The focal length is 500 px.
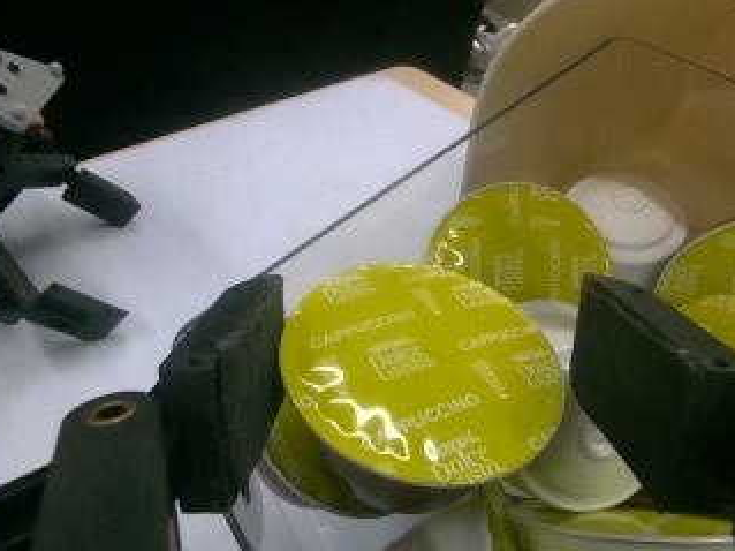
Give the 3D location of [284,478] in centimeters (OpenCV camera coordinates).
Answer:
(-1.5, 3.6, 8.8)

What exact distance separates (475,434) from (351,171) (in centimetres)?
34.4

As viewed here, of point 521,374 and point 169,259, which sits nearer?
point 521,374

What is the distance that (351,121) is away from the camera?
18.02 inches

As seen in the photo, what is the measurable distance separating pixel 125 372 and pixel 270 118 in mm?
270

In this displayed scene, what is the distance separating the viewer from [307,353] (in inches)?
3.34

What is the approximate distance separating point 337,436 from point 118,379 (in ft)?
0.722

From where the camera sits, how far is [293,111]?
460 mm

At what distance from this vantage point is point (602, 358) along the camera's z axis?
84 millimetres

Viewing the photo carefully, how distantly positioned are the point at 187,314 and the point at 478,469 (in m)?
0.248

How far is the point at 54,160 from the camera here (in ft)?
0.967

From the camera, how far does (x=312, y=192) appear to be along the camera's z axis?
0.379 m

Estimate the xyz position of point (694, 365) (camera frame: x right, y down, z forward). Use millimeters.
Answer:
(44, 12, 65)

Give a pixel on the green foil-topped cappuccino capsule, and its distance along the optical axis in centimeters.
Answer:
(420, 372), 8.3 centimeters

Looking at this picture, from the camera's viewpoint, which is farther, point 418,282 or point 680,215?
point 680,215

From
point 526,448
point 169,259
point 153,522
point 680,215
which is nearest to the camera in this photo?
point 153,522

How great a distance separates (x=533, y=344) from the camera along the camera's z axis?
89 millimetres

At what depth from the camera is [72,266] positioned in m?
0.310
